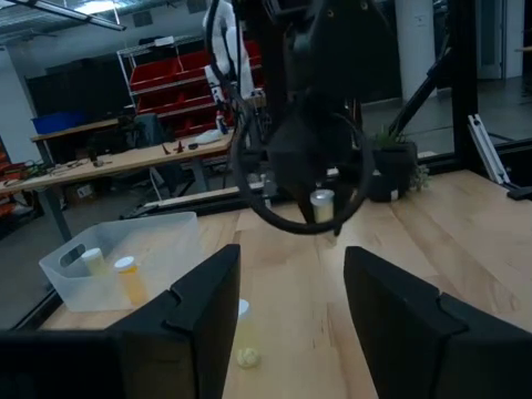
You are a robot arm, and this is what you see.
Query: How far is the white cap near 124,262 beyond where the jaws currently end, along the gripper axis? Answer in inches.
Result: 12.6 inches
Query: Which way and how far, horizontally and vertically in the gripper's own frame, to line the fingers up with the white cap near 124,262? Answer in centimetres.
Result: Left by 19.8 centimetres and down by 17.8 centimetres
